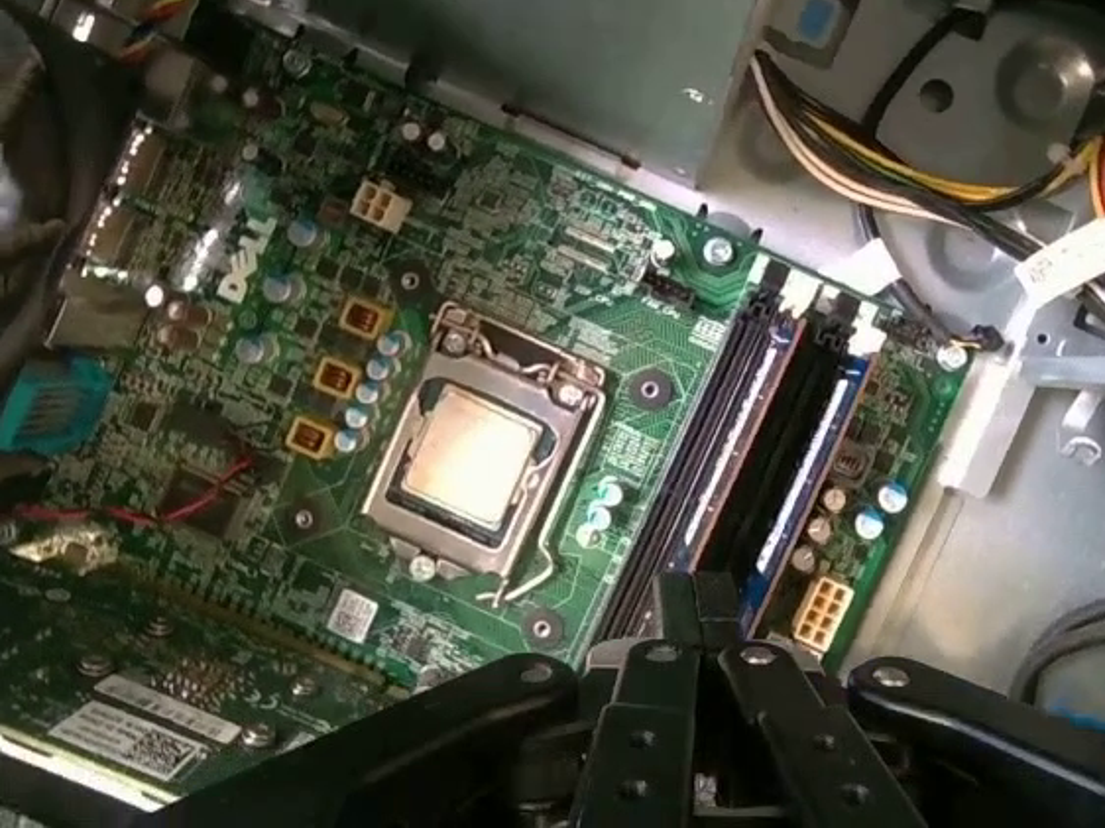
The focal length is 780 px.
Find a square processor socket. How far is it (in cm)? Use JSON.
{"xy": [474, 455], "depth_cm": 21.7}
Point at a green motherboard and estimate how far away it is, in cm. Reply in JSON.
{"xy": [297, 238], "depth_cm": 21.4}
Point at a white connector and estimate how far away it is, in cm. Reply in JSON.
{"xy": [824, 610], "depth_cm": 21.0}
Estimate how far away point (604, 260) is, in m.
0.222
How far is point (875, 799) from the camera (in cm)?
7.7
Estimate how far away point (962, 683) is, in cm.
10.8
